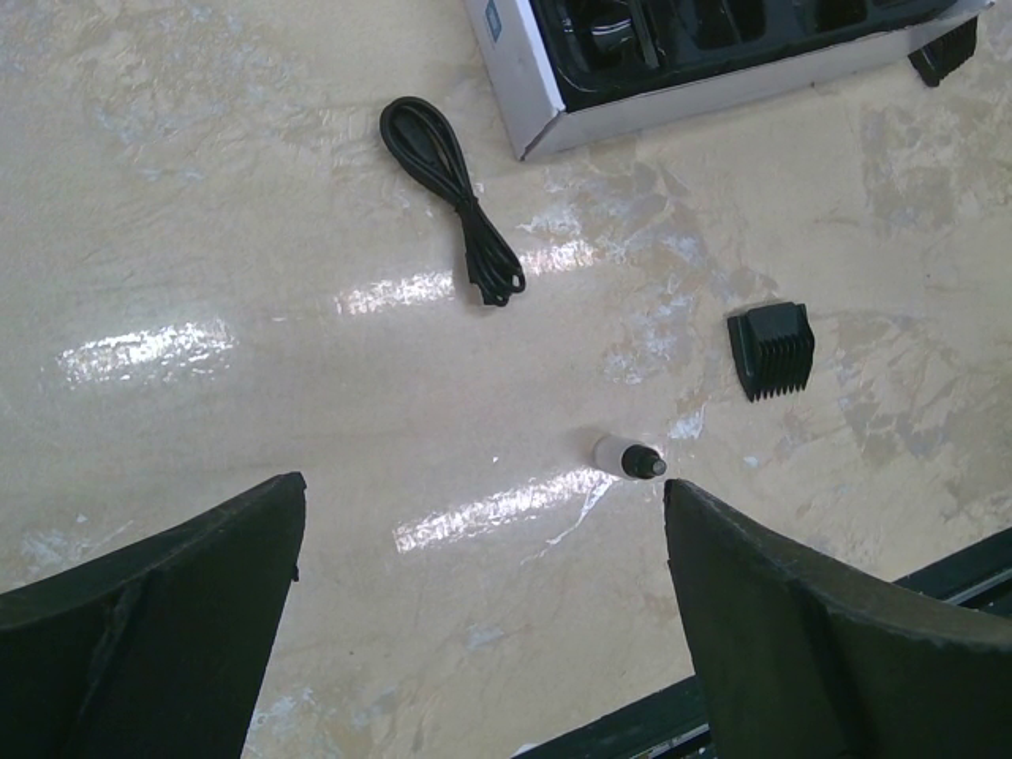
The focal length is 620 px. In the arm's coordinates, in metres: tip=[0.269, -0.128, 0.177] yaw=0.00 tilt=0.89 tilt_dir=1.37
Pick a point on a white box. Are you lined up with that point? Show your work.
White box: pixel (539, 125)
Spot straight below the gripper: (411, 441)
Offset right in the image ~ 0.052 m
Offset up in the image ~ 0.147 m
Image right, in the arm's axes = (cos(yaw), sin(yaw)) = (cos(0.00), sin(0.00)) = (1.000, 0.000)
Image up, in the arm's axes = (-sin(yaw), cos(yaw)) = (0.000, 1.000)
Move = offset right * image right + offset up * image up = 0.052 * (1.000, 0.000) + 0.147 * (0.000, 1.000) = (0.052, 0.147) m
Target = tip + move = (0.269, -0.128) + (0.052, 0.147) = (0.321, 0.019) m
Distance to move = sqrt(0.052**2 + 0.147**2) = 0.156 m
Lined up (within 0.02 m)? 0.156 >= 0.02, so no
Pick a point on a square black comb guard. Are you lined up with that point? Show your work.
Square black comb guard: pixel (770, 336)
Spot straight below the gripper: (411, 441)
Offset right in the image ~ 0.201 m
Offset up in the image ~ 0.059 m
Image right, in the arm's axes = (cos(yaw), sin(yaw)) = (cos(0.00), sin(0.00)) = (1.000, 0.000)
Image up, in the arm's axes = (-sin(yaw), cos(yaw)) = (0.000, 1.000)
Move = offset right * image right + offset up * image up = 0.201 * (1.000, 0.000) + 0.059 * (0.000, 1.000) = (0.201, 0.059) m
Target = tip + move = (0.269, -0.128) + (0.201, 0.059) = (0.470, -0.069) m
Distance to move = sqrt(0.201**2 + 0.059**2) = 0.209 m
Lined up (within 0.02 m)? 0.209 >= 0.02, so no
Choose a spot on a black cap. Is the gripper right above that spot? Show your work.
Black cap: pixel (641, 462)
Spot straight below the gripper: (411, 441)
Offset right in the image ~ 0.106 m
Offset up in the image ~ -0.008 m
Image right, in the arm's axes = (cos(yaw), sin(yaw)) = (cos(0.00), sin(0.00)) = (1.000, 0.000)
Image up, in the arm's axes = (-sin(yaw), cos(yaw)) = (0.000, 1.000)
Move = offset right * image right + offset up * image up = 0.106 * (1.000, 0.000) + (-0.008) * (0.000, 1.000) = (0.106, -0.008) m
Target = tip + move = (0.269, -0.128) + (0.106, -0.008) = (0.375, -0.136) m
Distance to move = sqrt(0.106**2 + (-0.008)**2) = 0.106 m
Lined up (within 0.02 m)? 0.106 >= 0.02, so no
